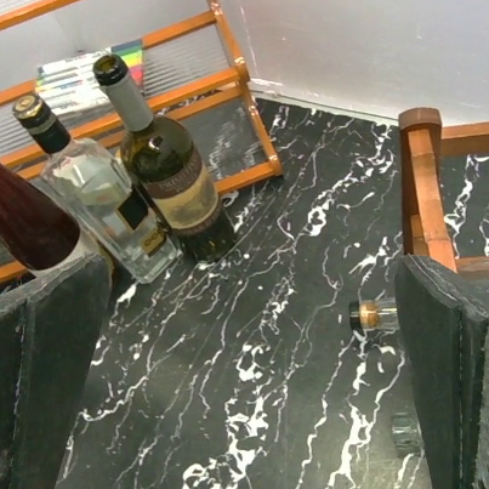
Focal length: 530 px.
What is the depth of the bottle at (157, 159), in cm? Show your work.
True size ≈ 6.8 cm
Opposite edges: (134, 176), (189, 137)
Apparent size = √((189 − 134)² + (176 − 137)²) = 67 px
Distance from the camera = focal length × true size ÷ apparent size = 530 × 6.8 ÷ 67 = 53.8 cm
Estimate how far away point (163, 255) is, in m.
0.652
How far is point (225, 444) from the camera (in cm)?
52.9
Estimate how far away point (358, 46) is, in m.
0.690
